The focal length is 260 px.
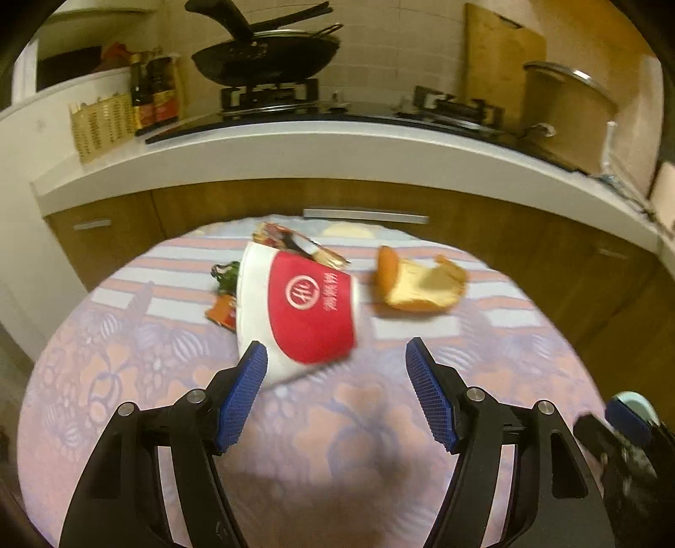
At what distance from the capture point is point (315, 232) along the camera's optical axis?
275 millimetres

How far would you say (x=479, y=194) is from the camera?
25.4 centimetres

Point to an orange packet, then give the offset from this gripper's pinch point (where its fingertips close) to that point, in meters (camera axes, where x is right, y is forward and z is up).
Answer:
[222,314], offset (-0.089, 0.055, 0.008)

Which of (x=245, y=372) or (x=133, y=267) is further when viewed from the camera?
(x=133, y=267)

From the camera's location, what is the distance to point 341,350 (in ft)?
0.501

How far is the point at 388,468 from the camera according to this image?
119mm

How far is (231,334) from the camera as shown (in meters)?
0.180

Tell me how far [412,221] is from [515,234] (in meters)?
0.162

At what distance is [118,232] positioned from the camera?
31.6 centimetres

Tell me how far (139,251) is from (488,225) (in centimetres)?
53.7

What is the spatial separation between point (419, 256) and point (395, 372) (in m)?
0.125

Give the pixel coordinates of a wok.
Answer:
(266, 59)

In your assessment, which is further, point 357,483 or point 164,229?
point 164,229

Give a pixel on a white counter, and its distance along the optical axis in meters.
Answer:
(338, 152), 0.237 meters

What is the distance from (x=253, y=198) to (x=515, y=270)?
1.297 ft

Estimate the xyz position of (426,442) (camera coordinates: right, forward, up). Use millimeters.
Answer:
(55, 130, -100)

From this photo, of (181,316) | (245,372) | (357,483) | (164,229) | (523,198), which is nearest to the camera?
(245,372)

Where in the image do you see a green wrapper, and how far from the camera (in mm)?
(226, 274), 193 mm

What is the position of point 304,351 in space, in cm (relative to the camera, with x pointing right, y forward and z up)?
(-2.0, 14.9, -4.3)

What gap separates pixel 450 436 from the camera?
62 millimetres

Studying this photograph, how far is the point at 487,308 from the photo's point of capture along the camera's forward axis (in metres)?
0.201
